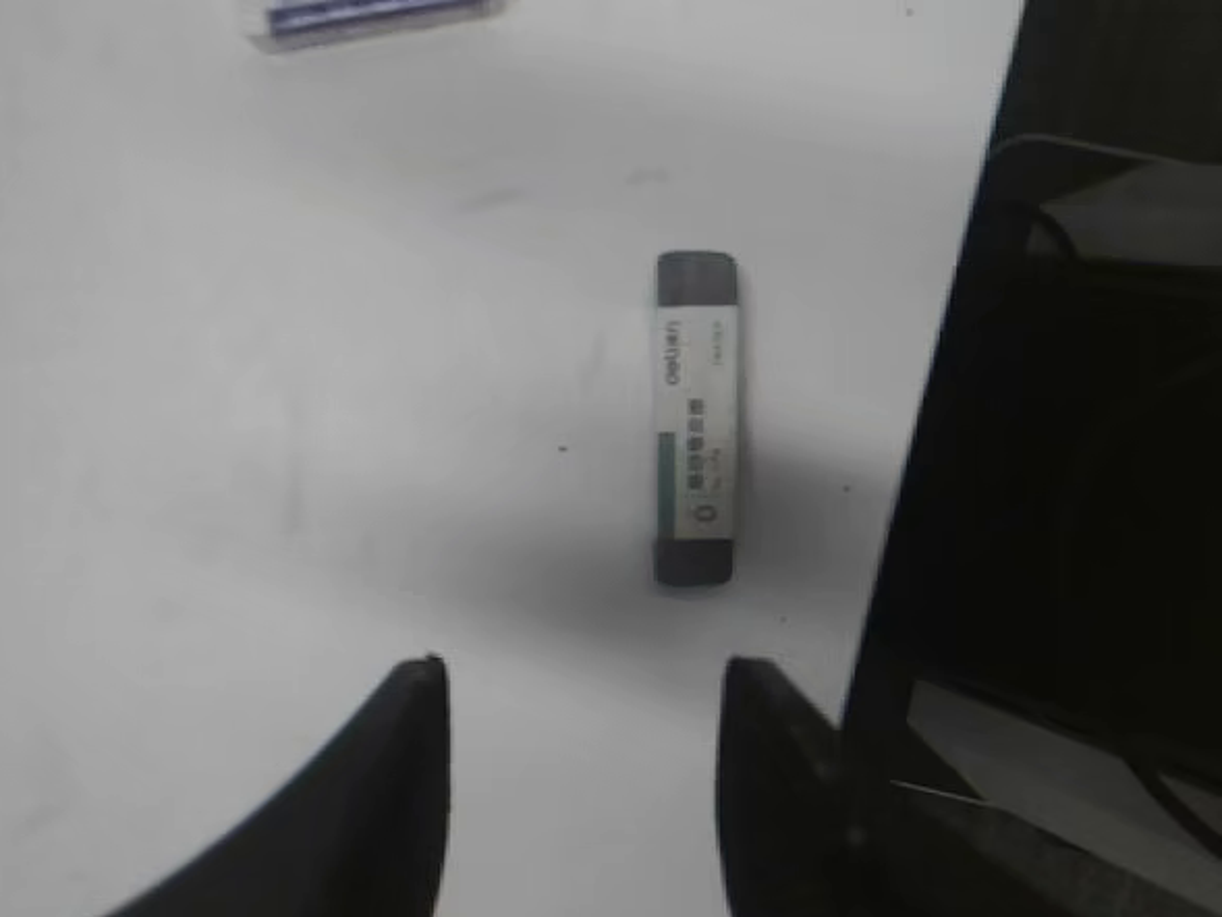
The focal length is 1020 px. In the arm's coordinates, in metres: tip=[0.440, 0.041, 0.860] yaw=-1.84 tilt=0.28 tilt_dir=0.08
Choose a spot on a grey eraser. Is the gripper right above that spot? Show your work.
Grey eraser: at (698, 447)
Going straight down, the gripper lands at: (616, 589)
Error right in the image ≈ 0.016 m
Error up in the image ≈ 0.029 m
Image right, in the arm's axes = (cos(yaw), sin(yaw)) = (cos(-1.84), sin(-1.84)) = (-0.266, -0.964)
Image up, in the arm's axes = (-sin(yaw), cos(yaw)) = (0.964, -0.266)
Move = error right * image right + error up * image up = 0.016 * (-0.266, -0.964) + 0.029 * (0.964, -0.266) = (0.024, -0.023) m
New position = tip + move = (0.440, 0.041) + (0.024, -0.023) = (0.464, 0.018) m
Length of the move = sqrt(0.024^2 + (-0.023)^2) = 0.033 m
Lined up (within 0.02 m)? 0.033 >= 0.02, so no
